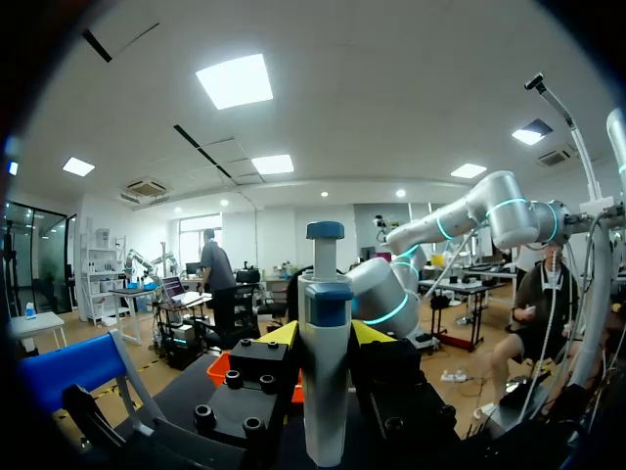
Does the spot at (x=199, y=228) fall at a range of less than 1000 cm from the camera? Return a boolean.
True
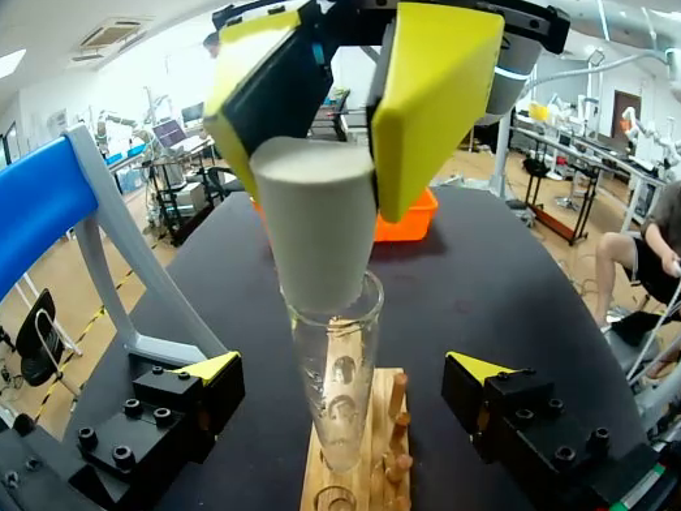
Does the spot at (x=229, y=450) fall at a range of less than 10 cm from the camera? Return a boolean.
False
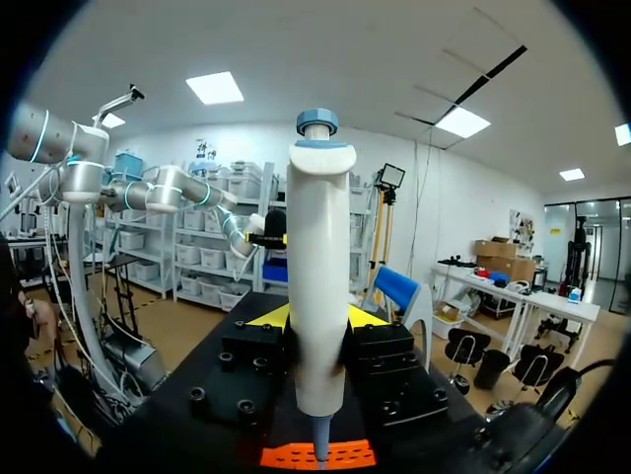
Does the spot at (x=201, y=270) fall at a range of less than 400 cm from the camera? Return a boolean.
True
